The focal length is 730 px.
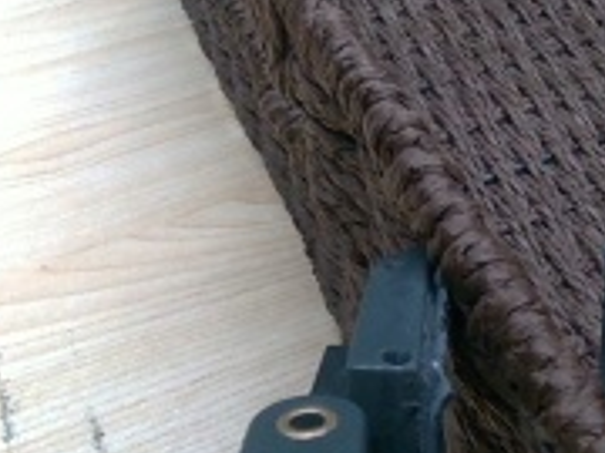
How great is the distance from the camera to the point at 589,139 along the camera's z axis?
0.785ft

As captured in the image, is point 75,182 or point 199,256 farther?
point 75,182

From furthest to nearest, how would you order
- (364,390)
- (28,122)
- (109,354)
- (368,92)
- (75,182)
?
(28,122), (75,182), (109,354), (368,92), (364,390)

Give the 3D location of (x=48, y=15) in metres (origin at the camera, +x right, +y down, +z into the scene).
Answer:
(-0.103, -0.088, 0.333)

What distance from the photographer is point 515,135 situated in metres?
0.24

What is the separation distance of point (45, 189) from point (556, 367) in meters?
0.22

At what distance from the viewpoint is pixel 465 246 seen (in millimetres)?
91

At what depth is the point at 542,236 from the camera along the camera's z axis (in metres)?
0.21

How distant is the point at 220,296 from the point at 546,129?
0.12 metres

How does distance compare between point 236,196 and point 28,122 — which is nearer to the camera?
point 236,196

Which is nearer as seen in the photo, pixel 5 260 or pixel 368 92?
pixel 368 92

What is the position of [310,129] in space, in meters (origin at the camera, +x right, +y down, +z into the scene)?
(0.003, -0.023, 0.178)

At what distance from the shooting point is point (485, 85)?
0.26 meters

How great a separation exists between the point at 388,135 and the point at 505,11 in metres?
0.20

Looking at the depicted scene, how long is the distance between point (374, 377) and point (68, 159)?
0.22m

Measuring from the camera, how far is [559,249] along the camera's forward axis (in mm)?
211

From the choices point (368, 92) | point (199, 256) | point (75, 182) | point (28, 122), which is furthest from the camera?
point (28, 122)

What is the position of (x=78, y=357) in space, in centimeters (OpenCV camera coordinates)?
(-6.2, 3.8, 22.2)

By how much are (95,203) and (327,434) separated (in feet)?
0.67

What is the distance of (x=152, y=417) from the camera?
206 millimetres

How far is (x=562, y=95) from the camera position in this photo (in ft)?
0.83

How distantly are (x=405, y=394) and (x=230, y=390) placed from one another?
142 mm

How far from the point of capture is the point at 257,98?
228 mm
